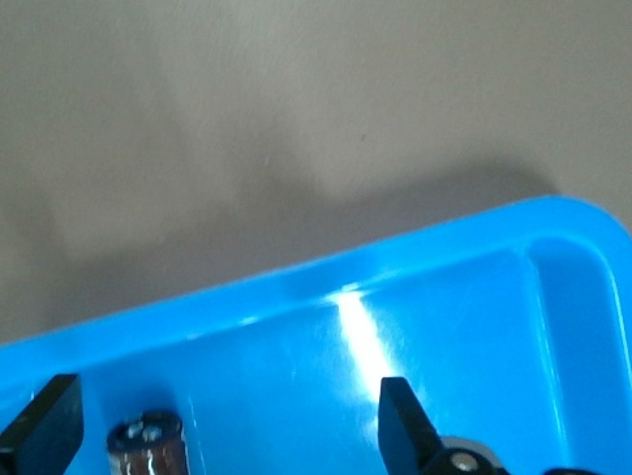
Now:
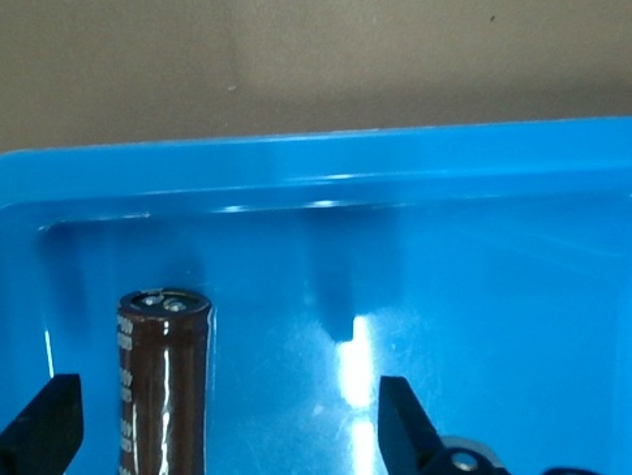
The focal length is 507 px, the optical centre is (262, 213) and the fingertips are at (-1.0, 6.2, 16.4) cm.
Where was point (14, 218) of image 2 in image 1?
[5, 396]
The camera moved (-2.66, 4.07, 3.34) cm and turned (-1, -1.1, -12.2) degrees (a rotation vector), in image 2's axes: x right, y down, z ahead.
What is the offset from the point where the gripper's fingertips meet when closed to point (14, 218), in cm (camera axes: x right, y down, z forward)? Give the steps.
Match in image 1: (5, 396)
Lens distortion: small
Without the rotation = (5, 396) rotated by (1, 1.1, 12.2) degrees = (-13, 328)
Disparity in y = 328 - 218 = 110 px
Pixels from centre = 328 - 213 = 115 px
Depth = (focal length · move down - pixels from centre · move ahead) / disparity = (507 · 4.07 - 115 · 3.34) / 110 = (2063.49 - 384.1) / 110 = 1679.39 / 110 = 15.3 cm
Right of the camera = (x - centre x) · depth / focal length = (14 - 262) · 15.3 / 507 = -7.5 cm
Down from the camera = (y - centre y) · depth / focal length = (218 - 213) · 15.3 / 507 = 0.2 cm
Offset = (right, down, depth) - fingertips = (-7.5, 0.2, 15.3) - (-1.0, 6.2, 16.4) = (-6.5, -6.0, -1.1) cm
Between the fingers? no
